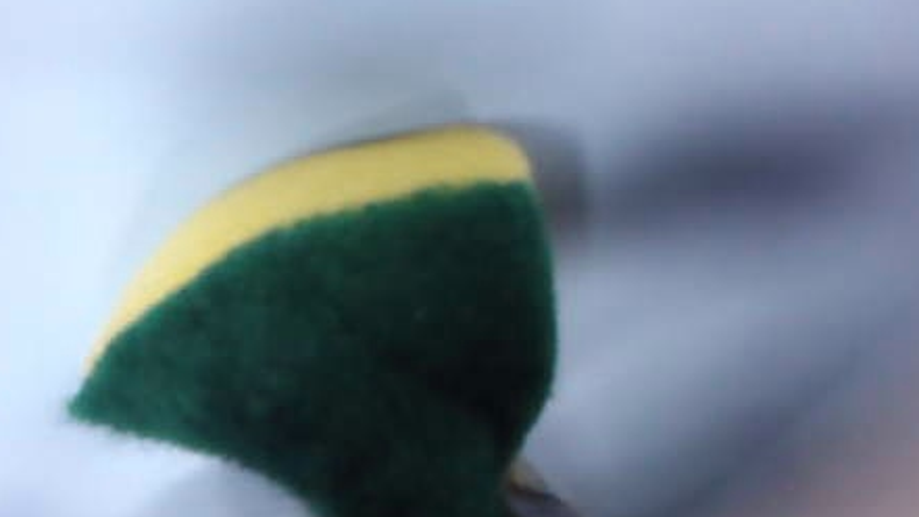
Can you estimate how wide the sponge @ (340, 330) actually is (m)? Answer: 0.057 meters
